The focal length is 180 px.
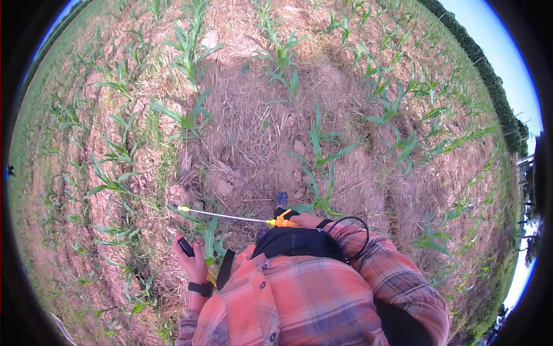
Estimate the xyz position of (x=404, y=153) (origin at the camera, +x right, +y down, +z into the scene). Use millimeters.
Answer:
(1014, -186, 1138)

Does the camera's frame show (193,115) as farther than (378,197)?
No

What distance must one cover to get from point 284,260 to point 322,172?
1.040 m

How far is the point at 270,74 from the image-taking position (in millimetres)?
1286

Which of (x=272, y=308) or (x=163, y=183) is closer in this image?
(x=272, y=308)

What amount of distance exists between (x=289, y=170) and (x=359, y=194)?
22.07 inches

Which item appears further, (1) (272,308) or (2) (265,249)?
(2) (265,249)

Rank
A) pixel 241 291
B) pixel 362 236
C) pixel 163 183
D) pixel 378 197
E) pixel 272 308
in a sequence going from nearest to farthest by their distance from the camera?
pixel 272 308 → pixel 241 291 → pixel 362 236 → pixel 163 183 → pixel 378 197

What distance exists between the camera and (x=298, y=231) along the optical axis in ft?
1.275

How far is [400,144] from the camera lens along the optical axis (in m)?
1.133

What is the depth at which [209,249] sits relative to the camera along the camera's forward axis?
2.537ft

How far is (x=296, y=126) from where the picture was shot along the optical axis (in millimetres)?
1352

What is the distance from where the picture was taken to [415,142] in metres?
1.109

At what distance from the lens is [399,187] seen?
1.322 metres

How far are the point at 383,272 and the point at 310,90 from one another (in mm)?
1390

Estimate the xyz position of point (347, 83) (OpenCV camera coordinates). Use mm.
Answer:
(649, -874, 1402)

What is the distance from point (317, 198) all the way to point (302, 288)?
910mm

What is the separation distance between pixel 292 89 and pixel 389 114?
0.799 meters

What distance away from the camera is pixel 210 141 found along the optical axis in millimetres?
1180

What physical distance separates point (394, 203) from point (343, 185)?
0.468m

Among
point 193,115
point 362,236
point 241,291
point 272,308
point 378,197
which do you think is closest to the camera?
point 272,308

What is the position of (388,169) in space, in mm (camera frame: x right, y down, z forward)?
(933, -62, 1280)

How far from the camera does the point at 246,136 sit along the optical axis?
1.252 meters
